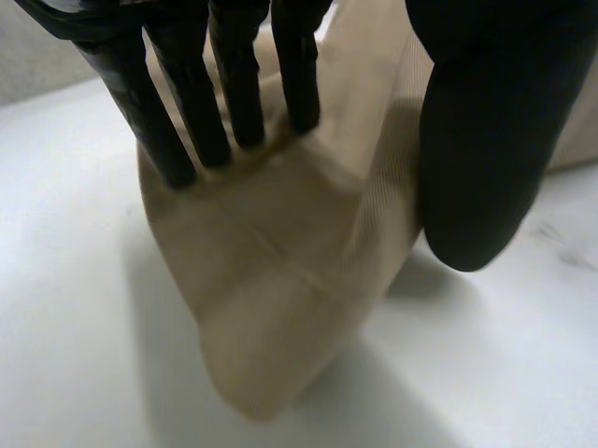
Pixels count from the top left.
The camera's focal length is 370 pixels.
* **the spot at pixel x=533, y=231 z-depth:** 308 mm.
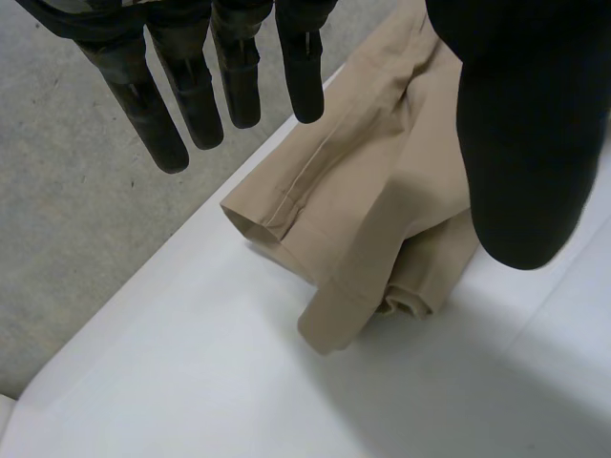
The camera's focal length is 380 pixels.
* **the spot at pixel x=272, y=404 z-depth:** 325 mm.
